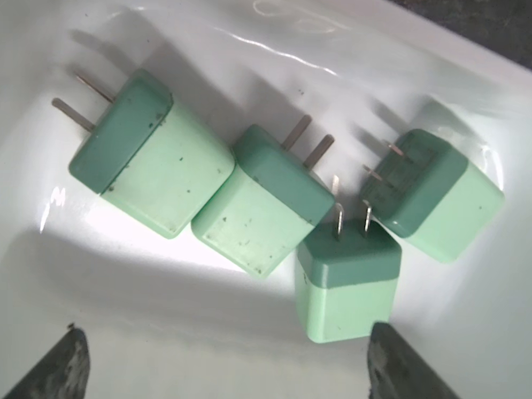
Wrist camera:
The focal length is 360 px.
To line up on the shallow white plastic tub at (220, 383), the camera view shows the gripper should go down.
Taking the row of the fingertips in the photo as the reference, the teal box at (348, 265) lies above it.
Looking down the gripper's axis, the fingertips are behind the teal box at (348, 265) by 53 millimetres.
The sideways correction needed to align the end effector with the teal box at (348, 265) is 53 millimetres to the right.
